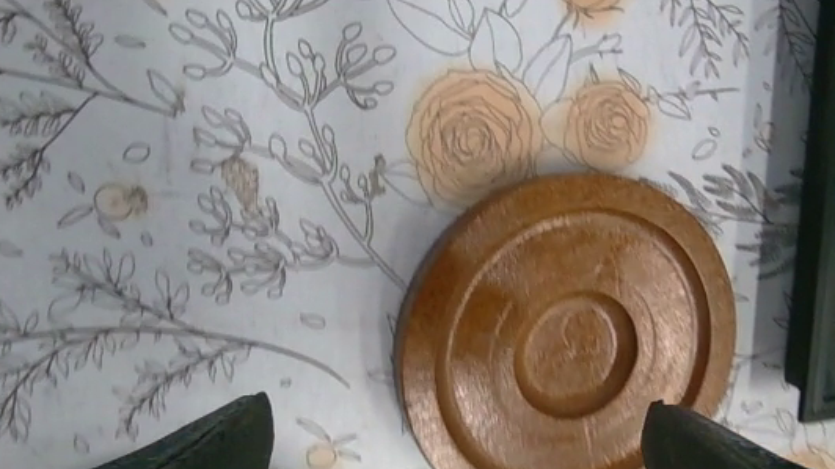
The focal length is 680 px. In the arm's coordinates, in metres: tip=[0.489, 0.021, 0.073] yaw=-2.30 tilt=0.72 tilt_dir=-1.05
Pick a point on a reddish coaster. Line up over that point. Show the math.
Reddish coaster: pixel (565, 345)
Spot straight below the gripper: (420, 374)
Gap right in the picture ≈ 0.047 m
Gap up in the picture ≈ 0.004 m
Picture right, in the arm's axes = (cos(yaw), sin(yaw)) = (cos(-2.30), sin(-2.30)) = (-0.666, -0.746)
Picture up, in the arm's axes = (-sin(yaw), cos(yaw)) = (0.746, -0.666)
Move = gap right × picture right + gap up × picture up = 0.047 × (-0.666, -0.746) + 0.004 × (0.746, -0.666) = (-0.028, -0.038) m
Target = tip + move = (0.489, 0.021) + (-0.028, -0.038) = (0.461, -0.017) m
Length of the move = √((-0.028)² + (-0.038)²) = 0.047 m
Lined up before the move (within 0.02 m)? 0.047 ≥ 0.02, so no
